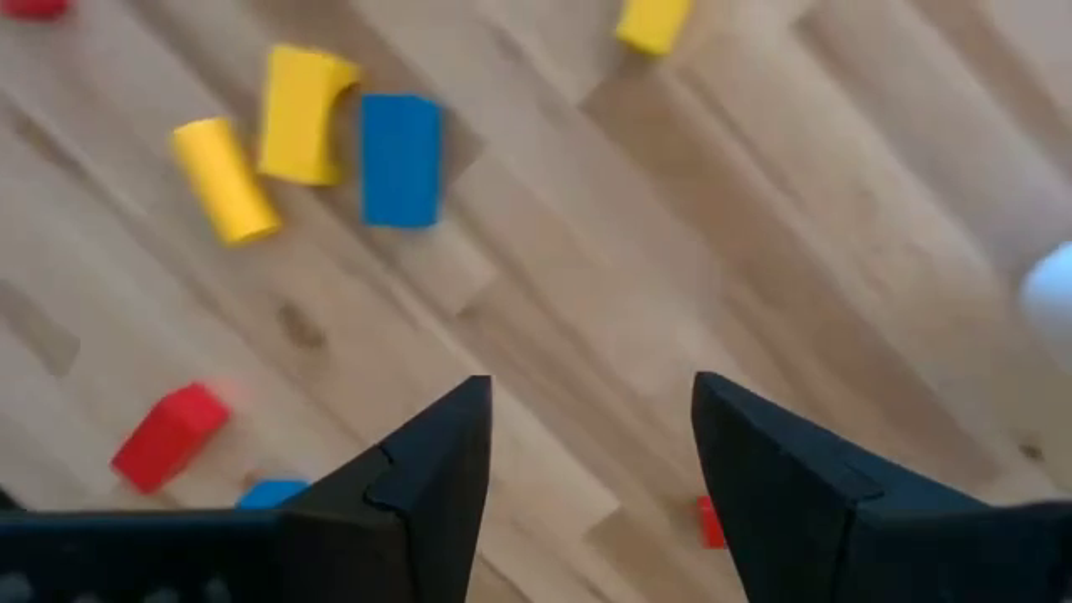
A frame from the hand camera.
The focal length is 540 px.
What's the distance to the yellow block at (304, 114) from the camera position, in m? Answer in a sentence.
The picture puts the yellow block at (304, 114) at a depth of 0.263 metres.

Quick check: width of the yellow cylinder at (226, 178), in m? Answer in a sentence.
The breadth of the yellow cylinder at (226, 178) is about 0.030 metres.

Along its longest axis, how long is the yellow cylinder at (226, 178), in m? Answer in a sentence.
Measured along its longest side, the yellow cylinder at (226, 178) is about 0.064 metres.

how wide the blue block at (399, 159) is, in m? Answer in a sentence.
To fit around the blue block at (399, 159), the fingers should spread 0.038 metres.

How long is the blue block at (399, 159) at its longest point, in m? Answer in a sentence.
The real-world length of the blue block at (399, 159) comes to approximately 0.061 metres.

